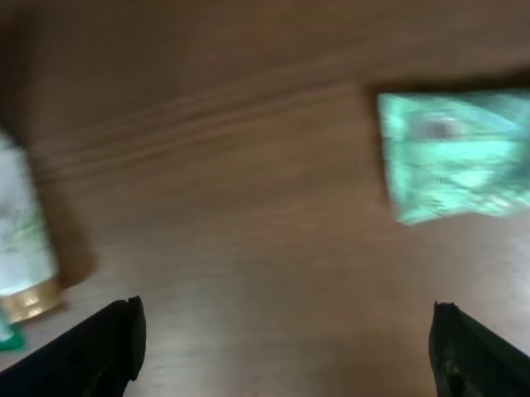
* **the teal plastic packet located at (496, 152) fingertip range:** 183 millimetres
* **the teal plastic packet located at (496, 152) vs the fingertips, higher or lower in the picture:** higher
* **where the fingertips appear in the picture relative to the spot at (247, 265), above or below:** below
